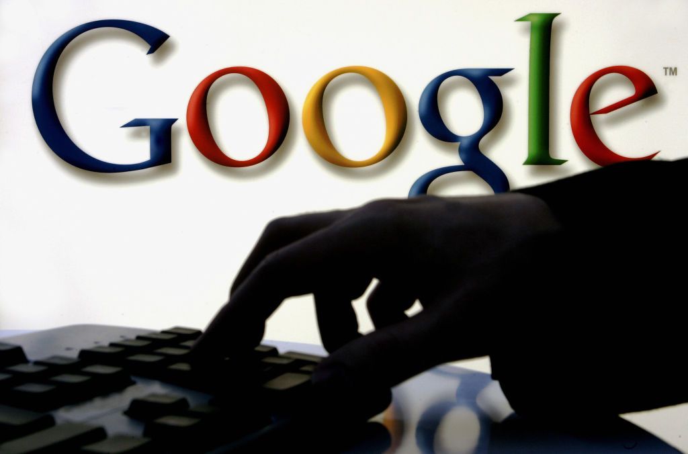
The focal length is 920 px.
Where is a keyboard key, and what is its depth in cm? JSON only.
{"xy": [155, 405], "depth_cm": 27.2}
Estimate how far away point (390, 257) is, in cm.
30.1
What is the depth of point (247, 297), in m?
0.317
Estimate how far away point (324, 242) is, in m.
0.302
